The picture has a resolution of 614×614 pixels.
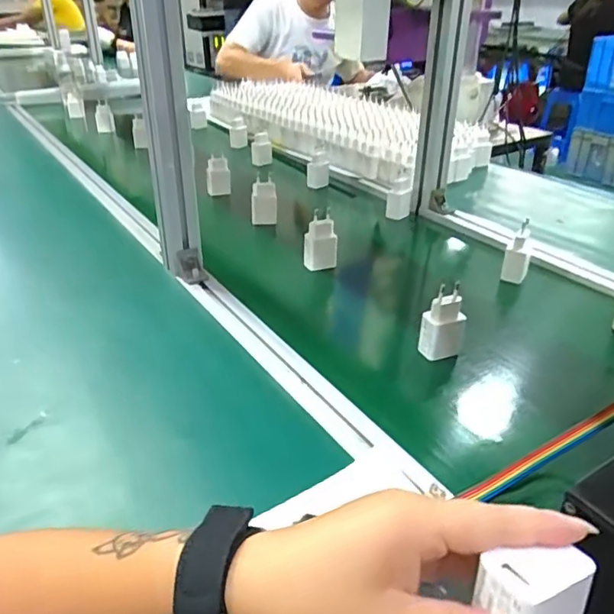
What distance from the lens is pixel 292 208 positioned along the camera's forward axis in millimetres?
1372

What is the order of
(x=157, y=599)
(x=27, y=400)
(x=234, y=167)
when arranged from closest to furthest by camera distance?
(x=157, y=599), (x=27, y=400), (x=234, y=167)

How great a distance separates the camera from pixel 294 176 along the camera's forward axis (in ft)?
4.499

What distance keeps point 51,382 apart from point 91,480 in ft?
0.443

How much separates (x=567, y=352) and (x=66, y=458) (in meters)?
0.545

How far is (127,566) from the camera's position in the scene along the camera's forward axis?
24.6 centimetres

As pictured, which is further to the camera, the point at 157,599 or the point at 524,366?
the point at 524,366

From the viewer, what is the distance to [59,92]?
1.688 meters

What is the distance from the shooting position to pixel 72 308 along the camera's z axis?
67.1cm

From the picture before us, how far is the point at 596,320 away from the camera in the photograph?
0.647 metres

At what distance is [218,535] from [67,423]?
301 mm

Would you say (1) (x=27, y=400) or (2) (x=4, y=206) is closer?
(1) (x=27, y=400)

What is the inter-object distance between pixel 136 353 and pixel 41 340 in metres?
0.115

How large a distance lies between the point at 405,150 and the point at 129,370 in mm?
660

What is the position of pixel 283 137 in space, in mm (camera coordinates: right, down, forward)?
(-53, -383, 1264)

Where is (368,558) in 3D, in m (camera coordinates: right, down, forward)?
(0.023, 0.094, 0.210)

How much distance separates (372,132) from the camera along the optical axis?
1.044 m

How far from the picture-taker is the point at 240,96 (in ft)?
4.731

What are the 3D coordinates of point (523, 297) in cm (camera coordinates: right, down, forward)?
(27.6, -1.2, 71.4)

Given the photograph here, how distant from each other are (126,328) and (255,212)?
0.347 metres

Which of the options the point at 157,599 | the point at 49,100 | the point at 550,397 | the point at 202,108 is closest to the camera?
the point at 157,599

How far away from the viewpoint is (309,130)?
120.2 cm
